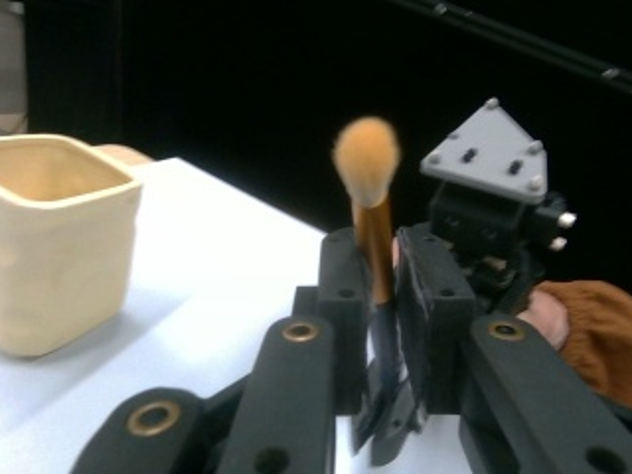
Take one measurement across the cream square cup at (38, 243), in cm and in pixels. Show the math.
Physical size: about 13.5 cm
Edge pixels: (33, 136), (45, 353)
Size in the image = sqrt((45 - 33)^2 + (353 - 136)^2) = 217 px
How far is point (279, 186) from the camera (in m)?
1.224
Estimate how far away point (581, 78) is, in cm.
92.0
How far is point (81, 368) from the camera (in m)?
0.267
